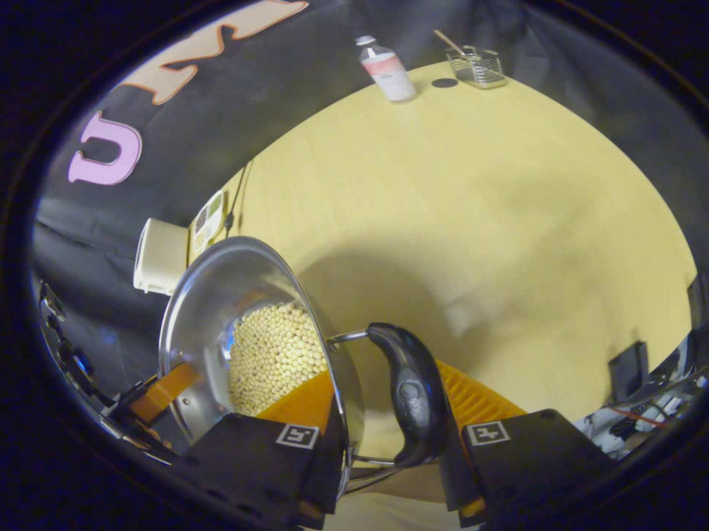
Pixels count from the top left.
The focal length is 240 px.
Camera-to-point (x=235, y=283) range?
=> roughly 23.8 centimeters
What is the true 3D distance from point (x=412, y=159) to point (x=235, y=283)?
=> roughly 30.0 centimeters
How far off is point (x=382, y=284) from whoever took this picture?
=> roughly 28.6 centimeters
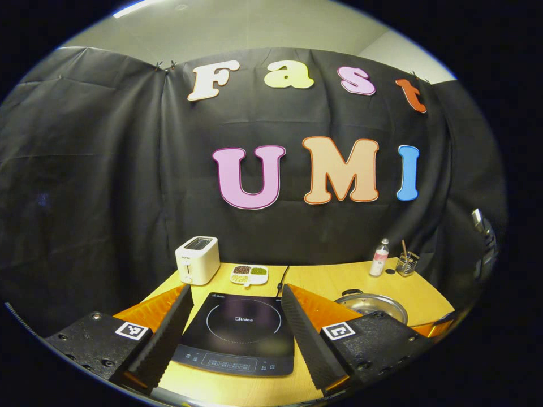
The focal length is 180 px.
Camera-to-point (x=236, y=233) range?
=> roughly 78.2 centimeters
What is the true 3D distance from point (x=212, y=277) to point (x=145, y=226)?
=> roughly 40.4 centimeters
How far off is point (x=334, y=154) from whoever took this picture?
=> roughly 69.3 centimeters
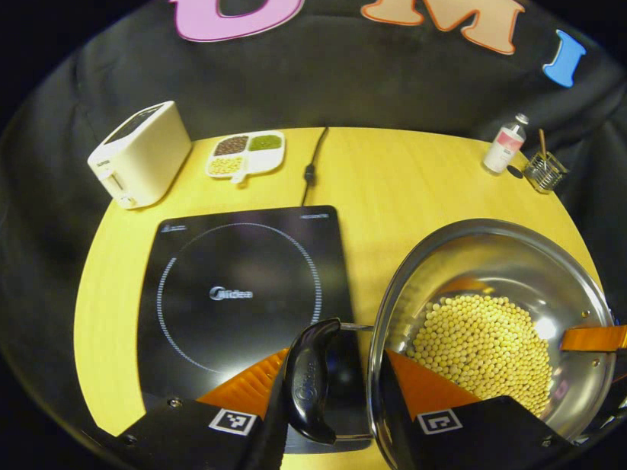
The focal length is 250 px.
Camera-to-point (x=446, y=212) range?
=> roughly 38.1 centimeters
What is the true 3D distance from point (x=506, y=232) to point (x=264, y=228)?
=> roughly 26.7 centimeters
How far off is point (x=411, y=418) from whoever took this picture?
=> roughly 6.0 centimeters
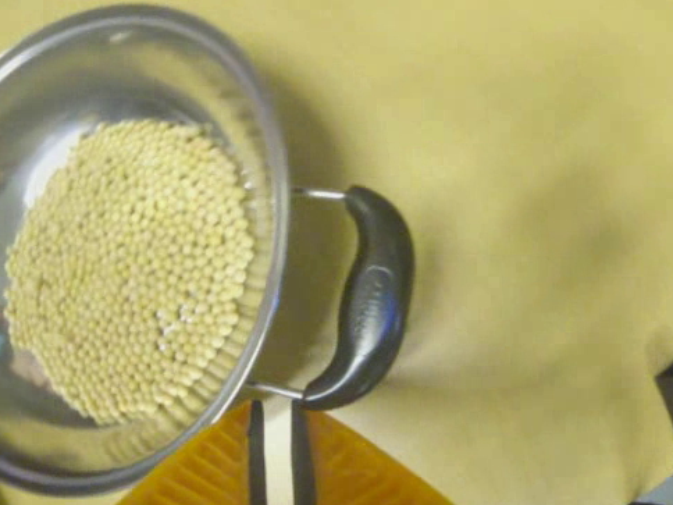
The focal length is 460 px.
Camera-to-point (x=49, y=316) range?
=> roughly 23.2 centimeters
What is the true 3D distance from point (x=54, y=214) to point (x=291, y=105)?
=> roughly 17.2 centimeters
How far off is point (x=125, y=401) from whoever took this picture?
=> roughly 21.2 centimeters
